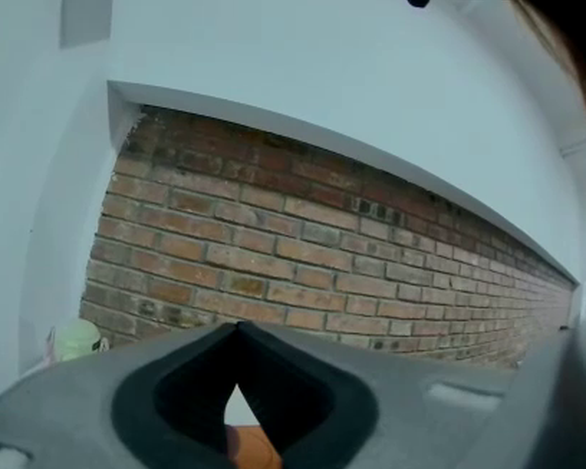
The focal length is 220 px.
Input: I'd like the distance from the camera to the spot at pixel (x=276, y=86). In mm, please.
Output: 440
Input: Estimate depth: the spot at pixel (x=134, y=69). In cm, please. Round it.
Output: 32
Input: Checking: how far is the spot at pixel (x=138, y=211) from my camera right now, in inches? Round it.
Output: 18
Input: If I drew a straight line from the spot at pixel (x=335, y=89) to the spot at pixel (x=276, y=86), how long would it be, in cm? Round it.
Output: 16
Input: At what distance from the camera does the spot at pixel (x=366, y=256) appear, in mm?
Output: 673
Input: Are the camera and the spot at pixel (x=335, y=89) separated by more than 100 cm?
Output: No
